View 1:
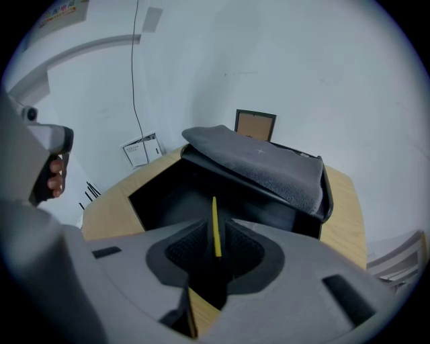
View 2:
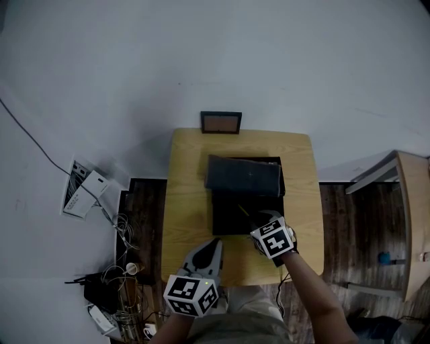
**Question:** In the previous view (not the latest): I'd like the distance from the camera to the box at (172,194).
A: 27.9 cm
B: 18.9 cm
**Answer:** B

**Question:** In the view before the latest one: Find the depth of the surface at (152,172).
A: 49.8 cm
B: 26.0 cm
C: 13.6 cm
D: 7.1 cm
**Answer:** B

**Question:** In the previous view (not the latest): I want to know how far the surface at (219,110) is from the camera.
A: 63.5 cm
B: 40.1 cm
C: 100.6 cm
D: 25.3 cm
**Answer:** B

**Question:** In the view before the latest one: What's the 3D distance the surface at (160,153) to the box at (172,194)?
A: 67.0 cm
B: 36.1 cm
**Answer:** A

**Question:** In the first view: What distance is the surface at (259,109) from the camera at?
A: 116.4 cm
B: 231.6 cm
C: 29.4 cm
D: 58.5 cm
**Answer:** C

